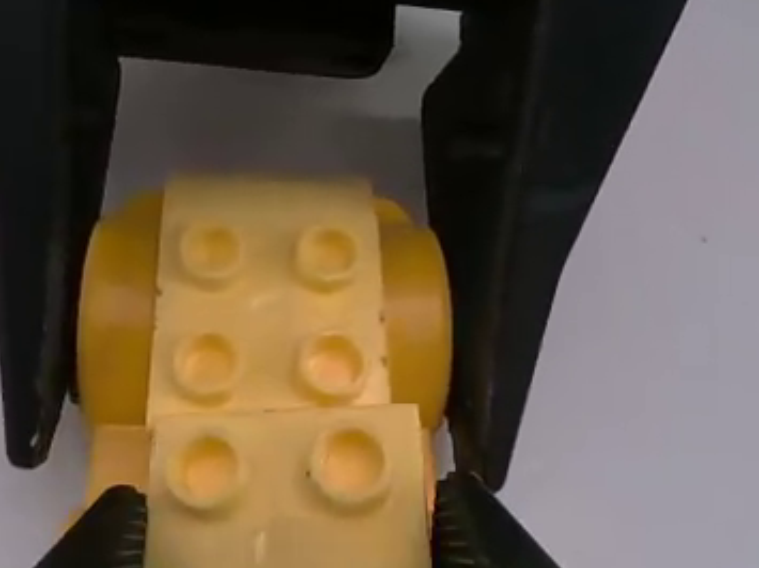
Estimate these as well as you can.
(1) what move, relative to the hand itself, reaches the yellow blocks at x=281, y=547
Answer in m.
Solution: The fingertips need to go 0.001 m to the left, 0.004 m down and 0.000 m forward.
